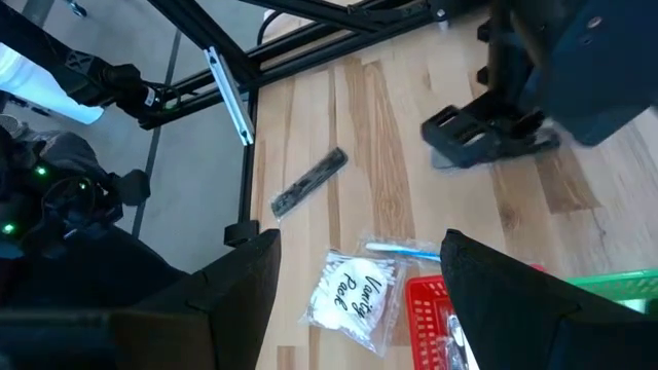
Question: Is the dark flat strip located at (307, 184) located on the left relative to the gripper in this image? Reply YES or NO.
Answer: YES

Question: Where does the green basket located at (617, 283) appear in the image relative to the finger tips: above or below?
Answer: The green basket located at (617, 283) appears below the finger tips in the image.

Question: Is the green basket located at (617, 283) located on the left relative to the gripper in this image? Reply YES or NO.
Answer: NO

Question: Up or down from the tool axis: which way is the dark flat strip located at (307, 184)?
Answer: The gripper should go down.

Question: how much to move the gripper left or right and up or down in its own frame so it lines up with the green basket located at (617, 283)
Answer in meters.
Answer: It's 0.20 meters to the right and 0.10 meters down.

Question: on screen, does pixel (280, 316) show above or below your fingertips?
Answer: In the 2D image, pixel (280, 316) is below the fingertips.

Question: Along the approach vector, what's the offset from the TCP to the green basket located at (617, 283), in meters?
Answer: About 0.11 meters, forward only.

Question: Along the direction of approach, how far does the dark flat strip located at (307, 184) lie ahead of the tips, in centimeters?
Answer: Still 33 centimeters.

